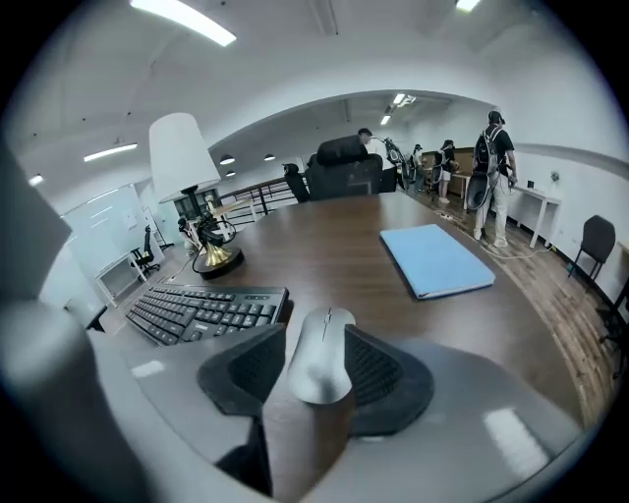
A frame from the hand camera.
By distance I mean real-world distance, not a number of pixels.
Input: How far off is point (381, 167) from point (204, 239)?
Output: 1032 millimeters
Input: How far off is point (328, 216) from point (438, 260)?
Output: 427 millimeters
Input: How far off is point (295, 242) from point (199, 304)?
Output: 279 millimeters
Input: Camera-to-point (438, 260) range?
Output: 209 millimeters
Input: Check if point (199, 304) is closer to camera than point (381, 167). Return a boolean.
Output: true
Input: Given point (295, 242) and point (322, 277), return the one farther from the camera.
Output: point (295, 242)
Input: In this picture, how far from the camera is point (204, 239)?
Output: 310 millimeters
